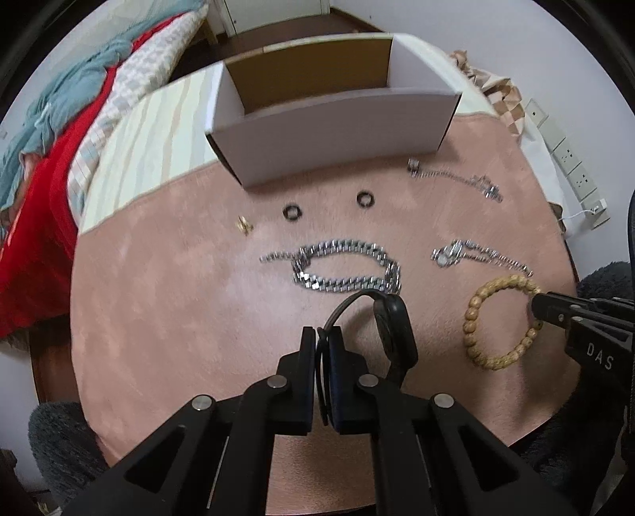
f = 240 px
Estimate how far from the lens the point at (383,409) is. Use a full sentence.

The camera is separated from the point at (383,409) by 2.4 inches.

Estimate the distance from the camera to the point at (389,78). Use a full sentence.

Along the camera's viewing axis, the point at (389,78) is 7.9 inches out.

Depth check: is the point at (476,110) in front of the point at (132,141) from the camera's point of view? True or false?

true

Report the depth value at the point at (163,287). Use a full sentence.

The z-distance from the camera to the point at (163,287) is 7.0 inches.

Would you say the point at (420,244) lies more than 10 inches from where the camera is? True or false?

false

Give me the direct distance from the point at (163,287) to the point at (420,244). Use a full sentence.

The actual distance between the point at (163,287) and the point at (420,244) is close to 8.3 inches.

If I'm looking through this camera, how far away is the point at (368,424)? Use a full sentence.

The camera is separated from the point at (368,424) by 2.4 inches.

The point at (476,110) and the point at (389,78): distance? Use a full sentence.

As the crow flies, the point at (476,110) to the point at (389,78) is 4.5 inches.

